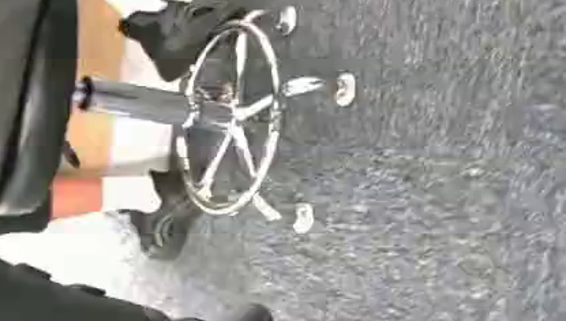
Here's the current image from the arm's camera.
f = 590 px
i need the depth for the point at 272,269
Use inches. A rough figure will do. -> 36
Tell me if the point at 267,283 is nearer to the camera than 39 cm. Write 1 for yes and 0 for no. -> 0
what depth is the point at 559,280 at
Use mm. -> 537
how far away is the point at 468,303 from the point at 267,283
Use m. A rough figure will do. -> 0.37
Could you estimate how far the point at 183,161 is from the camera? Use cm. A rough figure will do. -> 111
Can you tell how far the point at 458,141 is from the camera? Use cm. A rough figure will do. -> 65
